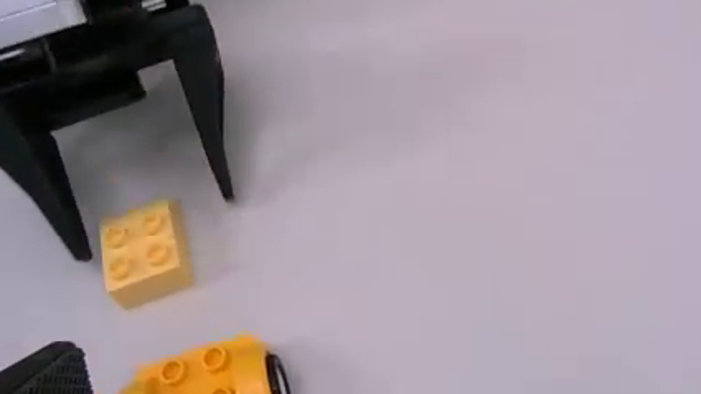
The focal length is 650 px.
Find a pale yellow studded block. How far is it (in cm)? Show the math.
Position in the image: (141, 241)
Edge pixels: (133, 210), (153, 298)
Span in the image = sqrt((153 - 133)**2 + (298 - 210)**2) = 90 px
Real span ~ 4.0 cm
Depth = focal length * real span / span in the image = 650 * 4.0 / 90 = 28.9 cm
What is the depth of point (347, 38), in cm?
37.3
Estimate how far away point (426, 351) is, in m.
0.261
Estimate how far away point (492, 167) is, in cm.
31.2
